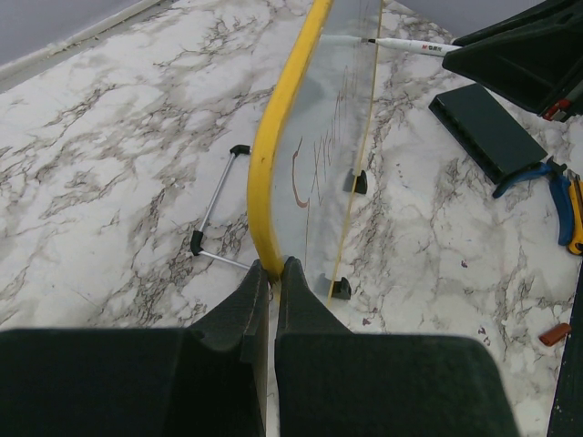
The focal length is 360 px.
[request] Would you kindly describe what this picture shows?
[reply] Black gripper fingers hold a yellow-edged panel with marks on it above a marble-patterned surface, while another black gripper at the right holds a white marker near a black box, a pair of pliers and a small reddish object.
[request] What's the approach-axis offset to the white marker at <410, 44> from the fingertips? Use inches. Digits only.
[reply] 8.5
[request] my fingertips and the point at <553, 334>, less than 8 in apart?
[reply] no
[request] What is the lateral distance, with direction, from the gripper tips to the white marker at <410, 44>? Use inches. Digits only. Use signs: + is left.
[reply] -4.0
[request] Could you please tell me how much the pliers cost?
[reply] I'm afraid the price of the pliers can't be told from the photo.
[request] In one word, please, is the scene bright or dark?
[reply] Bright
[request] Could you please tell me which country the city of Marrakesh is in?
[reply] Marrakesh is in Morocco.
